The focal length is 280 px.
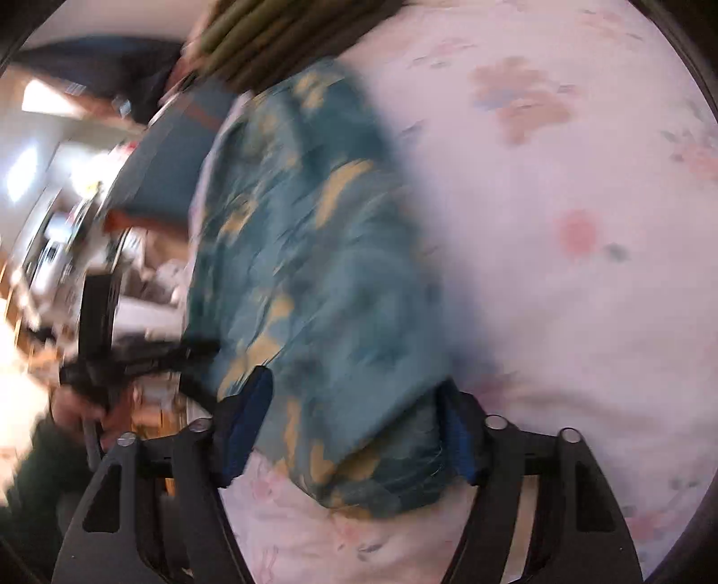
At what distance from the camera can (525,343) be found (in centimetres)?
9.5

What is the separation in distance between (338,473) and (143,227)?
0.496m

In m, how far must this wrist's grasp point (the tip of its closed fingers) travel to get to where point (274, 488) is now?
0.127

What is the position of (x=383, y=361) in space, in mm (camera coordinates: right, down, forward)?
(12, 23, 100)

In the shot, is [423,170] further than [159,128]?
No

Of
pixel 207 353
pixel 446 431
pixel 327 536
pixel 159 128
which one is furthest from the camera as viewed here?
pixel 159 128

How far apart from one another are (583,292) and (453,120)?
0.128 meters

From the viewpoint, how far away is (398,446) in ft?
0.299

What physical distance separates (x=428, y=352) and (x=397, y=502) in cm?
6.7

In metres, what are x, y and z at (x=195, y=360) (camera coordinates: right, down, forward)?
(-0.142, 0.057, 0.223)

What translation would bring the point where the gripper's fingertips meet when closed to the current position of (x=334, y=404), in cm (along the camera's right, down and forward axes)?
(-0.7, 0.8, -1.9)

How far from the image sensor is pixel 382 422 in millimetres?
91

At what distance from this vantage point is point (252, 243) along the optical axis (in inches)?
8.18

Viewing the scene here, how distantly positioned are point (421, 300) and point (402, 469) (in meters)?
0.067

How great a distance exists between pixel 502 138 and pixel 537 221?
0.181 ft

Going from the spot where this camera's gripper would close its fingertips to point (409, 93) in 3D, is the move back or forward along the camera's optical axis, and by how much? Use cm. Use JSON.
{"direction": "forward", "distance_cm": 4.2}

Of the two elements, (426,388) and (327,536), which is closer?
(426,388)

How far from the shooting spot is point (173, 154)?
0.444m

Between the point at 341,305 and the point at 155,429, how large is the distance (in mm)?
1585

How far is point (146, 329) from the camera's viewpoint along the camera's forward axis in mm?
1871

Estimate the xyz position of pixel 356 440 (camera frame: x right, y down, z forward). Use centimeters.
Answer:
(0.3, 5.3, 9.4)

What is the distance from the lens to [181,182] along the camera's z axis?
0.439 m

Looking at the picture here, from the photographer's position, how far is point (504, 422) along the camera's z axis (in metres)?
0.072

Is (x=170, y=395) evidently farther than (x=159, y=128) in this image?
Yes

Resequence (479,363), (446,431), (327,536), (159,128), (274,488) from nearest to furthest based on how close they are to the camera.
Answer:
(446,431)
(479,363)
(327,536)
(274,488)
(159,128)

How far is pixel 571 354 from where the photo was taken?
0.080 m

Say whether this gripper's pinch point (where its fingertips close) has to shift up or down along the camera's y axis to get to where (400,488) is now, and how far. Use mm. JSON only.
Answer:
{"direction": "down", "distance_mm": 39}
